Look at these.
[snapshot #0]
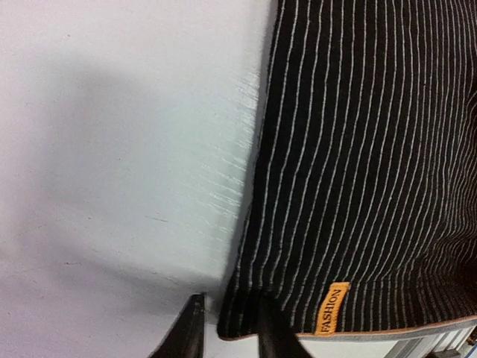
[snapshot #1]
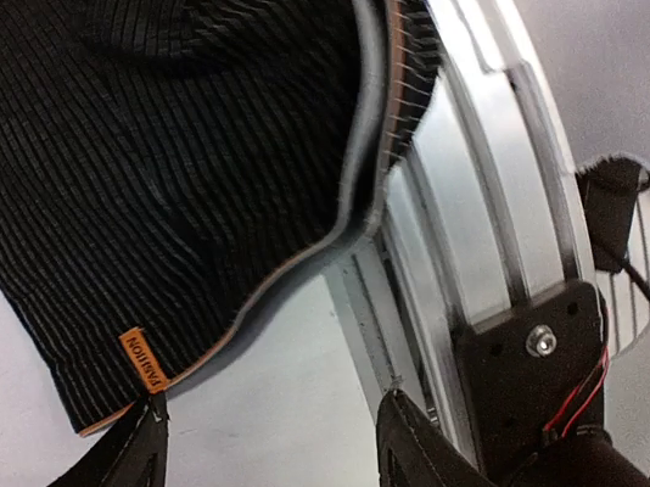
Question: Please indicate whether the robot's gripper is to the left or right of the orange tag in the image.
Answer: right

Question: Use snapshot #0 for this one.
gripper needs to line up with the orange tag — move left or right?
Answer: right

